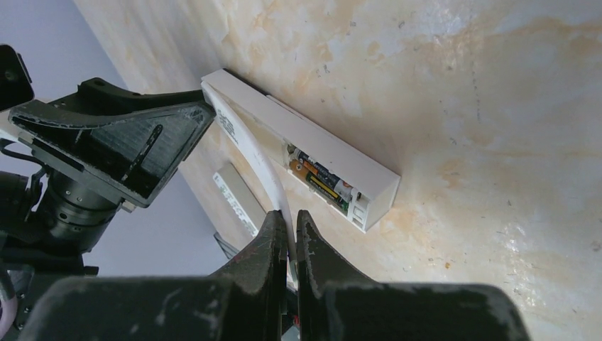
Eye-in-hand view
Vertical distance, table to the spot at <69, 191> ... 134 millimetres.
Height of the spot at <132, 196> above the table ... 100 millimetres.
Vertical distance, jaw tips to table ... 48 millimetres.
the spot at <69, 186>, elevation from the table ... 132 millimetres.
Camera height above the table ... 101 millimetres.
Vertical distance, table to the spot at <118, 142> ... 88 millimetres.
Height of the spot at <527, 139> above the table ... 0 millimetres.
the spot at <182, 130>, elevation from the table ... 52 millimetres.
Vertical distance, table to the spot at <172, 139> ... 59 millimetres.
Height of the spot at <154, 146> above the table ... 71 millimetres.
